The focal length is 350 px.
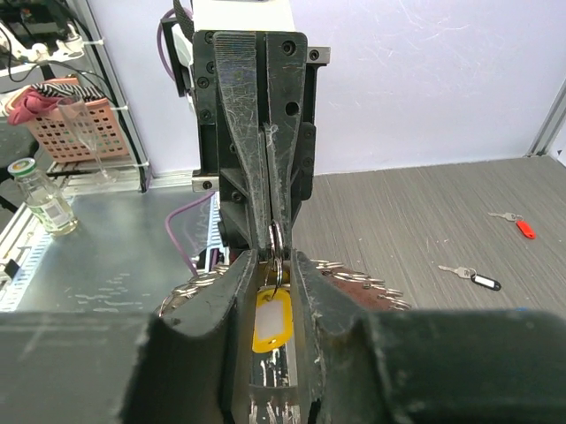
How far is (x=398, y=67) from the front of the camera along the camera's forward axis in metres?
0.742

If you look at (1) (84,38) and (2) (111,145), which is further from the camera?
(2) (111,145)

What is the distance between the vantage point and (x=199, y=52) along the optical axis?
0.609 feet

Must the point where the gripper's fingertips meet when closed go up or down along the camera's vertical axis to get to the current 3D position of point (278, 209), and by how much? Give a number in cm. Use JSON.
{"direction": "up", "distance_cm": 2.1}

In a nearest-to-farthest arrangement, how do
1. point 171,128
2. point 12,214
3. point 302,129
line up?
1. point 302,129
2. point 171,128
3. point 12,214

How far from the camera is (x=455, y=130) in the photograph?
858 mm

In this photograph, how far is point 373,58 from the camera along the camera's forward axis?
2.387ft

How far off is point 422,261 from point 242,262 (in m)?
0.591

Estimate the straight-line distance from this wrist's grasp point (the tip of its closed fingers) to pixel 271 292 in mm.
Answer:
16

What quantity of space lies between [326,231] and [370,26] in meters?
0.418

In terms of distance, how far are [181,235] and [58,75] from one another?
1.623 ft

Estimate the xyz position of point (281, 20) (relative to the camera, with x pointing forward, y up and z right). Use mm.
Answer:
(194, 110, 2)

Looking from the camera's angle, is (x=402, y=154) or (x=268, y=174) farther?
(x=402, y=154)

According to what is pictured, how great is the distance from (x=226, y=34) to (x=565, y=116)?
38.37 inches

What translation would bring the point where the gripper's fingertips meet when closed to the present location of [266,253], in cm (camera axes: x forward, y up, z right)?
(0.4, 0.2, -0.3)

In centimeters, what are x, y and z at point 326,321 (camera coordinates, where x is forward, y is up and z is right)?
(7.4, -2.2, 1.0)

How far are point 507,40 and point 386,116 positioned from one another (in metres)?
0.276

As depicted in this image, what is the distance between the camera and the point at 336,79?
2.475 ft

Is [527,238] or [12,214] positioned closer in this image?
[527,238]

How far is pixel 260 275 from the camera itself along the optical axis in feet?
0.496

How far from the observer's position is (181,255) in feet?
2.224

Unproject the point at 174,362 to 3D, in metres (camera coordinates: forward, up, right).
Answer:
(0.044, -0.019, -0.013)

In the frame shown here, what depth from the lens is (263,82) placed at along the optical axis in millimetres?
182

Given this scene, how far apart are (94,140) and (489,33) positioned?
924 mm

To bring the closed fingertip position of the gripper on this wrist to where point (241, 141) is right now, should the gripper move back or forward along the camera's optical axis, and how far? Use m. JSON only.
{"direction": "forward", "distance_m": 0.022}

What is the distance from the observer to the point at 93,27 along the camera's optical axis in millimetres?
623

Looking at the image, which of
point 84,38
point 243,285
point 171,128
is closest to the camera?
point 243,285
